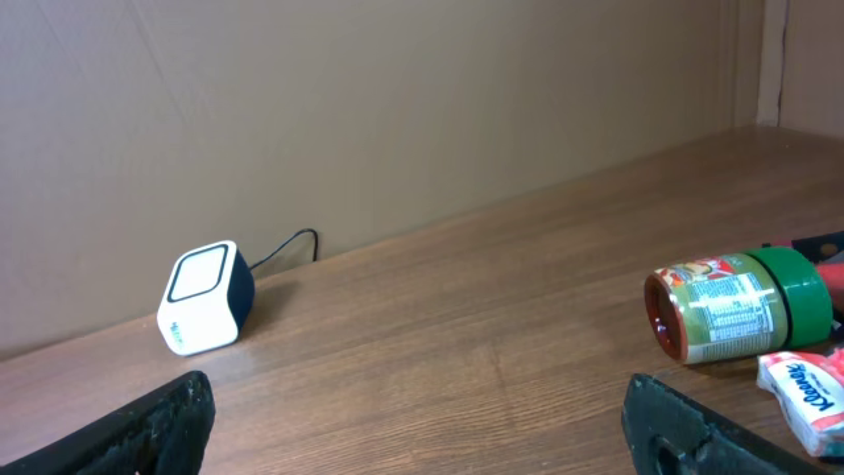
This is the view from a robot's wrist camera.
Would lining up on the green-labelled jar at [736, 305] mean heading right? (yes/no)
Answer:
Yes
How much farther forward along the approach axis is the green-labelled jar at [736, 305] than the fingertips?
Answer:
15.1 centimetres
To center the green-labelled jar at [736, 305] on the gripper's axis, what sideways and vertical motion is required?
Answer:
Right: 19.7 centimetres, down: 7.7 centimetres
